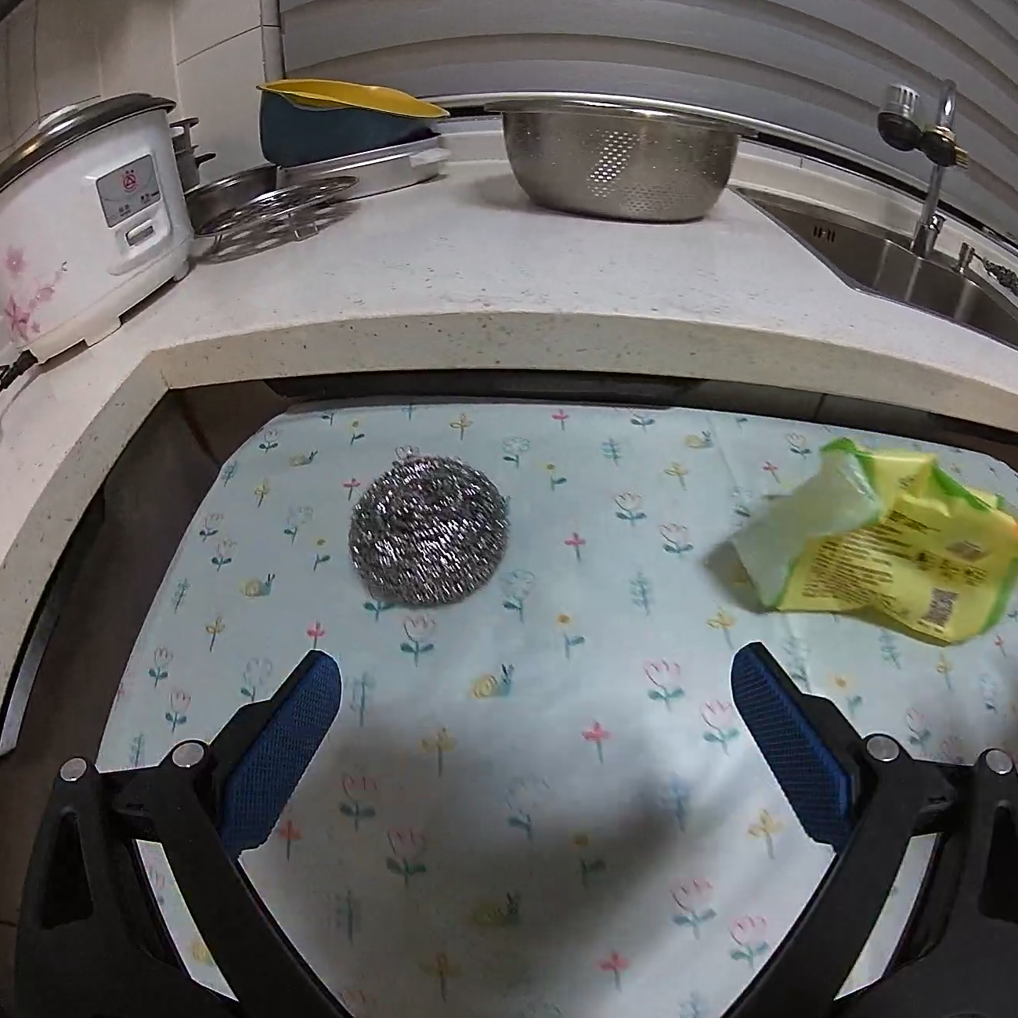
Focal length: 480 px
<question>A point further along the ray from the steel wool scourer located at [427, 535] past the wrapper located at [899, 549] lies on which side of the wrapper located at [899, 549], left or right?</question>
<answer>right</answer>
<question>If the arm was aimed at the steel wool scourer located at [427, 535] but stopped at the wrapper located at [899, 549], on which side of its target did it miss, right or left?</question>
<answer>right</answer>
